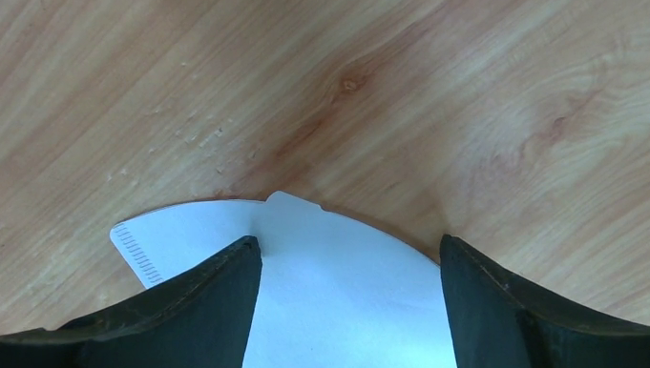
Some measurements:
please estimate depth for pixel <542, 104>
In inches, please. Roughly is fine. 5
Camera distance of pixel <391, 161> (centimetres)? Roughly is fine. 14
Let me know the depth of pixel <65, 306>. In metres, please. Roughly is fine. 0.17
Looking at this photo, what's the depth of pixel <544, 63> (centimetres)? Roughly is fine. 13
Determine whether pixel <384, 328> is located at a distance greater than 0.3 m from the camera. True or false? false
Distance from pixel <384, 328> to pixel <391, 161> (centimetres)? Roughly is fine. 7
